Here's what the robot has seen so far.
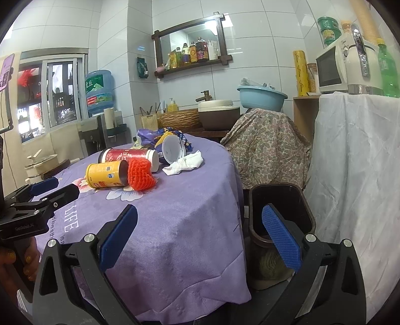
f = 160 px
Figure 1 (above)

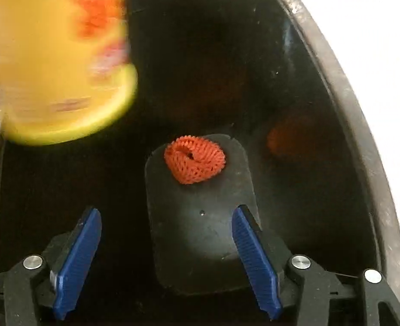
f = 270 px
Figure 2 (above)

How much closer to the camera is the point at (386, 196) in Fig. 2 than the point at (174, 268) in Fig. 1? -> 0.083 metres
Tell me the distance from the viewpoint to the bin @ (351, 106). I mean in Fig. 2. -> About 0.111 metres
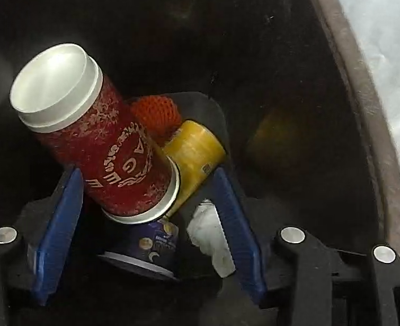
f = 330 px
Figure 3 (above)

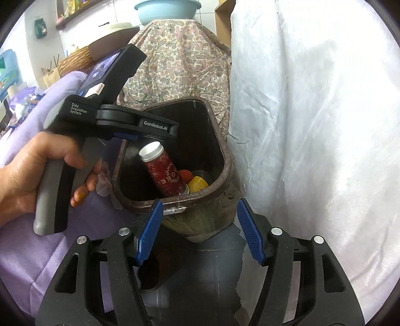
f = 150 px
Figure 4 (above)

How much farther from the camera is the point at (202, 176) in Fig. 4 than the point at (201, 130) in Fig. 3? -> 0.206 metres
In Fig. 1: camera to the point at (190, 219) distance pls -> About 0.239 metres
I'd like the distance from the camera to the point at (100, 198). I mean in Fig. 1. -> About 0.306 metres
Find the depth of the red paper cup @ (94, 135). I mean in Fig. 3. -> About 0.206 metres
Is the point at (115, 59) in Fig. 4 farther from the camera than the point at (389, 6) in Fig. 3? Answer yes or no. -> No
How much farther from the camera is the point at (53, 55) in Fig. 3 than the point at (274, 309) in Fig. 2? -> 0.122 metres
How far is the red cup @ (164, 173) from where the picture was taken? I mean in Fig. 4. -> About 0.379 metres
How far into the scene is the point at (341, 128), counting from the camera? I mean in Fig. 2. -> About 0.112 metres
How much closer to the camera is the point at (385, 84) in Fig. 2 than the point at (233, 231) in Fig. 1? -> 0.105 metres
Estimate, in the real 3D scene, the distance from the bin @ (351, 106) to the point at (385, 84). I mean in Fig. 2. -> About 0.111 metres
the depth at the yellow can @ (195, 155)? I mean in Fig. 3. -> About 0.355 metres
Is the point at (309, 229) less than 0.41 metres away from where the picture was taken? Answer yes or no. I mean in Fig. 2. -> Yes
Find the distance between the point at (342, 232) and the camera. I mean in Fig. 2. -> About 0.122 metres
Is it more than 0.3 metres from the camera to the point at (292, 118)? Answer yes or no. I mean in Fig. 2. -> No
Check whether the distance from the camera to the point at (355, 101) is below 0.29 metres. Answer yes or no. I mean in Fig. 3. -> Yes
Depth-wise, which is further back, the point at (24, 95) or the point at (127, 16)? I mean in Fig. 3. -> The point at (127, 16)
